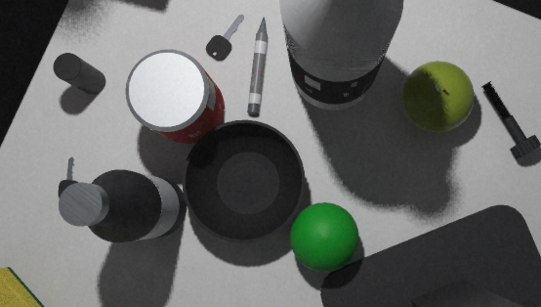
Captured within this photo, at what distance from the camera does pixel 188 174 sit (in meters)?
0.674

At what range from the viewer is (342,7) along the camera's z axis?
17.15 inches

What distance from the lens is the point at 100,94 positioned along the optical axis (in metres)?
0.728

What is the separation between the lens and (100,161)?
721mm

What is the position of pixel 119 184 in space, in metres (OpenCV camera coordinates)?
(-0.117, 0.024, 0.546)

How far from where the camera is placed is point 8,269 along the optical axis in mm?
709

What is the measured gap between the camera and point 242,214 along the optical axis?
70.1 centimetres

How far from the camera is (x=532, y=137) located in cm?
66.9

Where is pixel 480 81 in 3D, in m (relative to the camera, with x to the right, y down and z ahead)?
(0.219, -0.075, 0.702)

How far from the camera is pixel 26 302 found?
0.685m

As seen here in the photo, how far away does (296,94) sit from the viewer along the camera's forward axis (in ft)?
2.342

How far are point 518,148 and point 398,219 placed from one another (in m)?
0.138

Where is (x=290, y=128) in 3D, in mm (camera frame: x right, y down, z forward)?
(21, -26, 711)
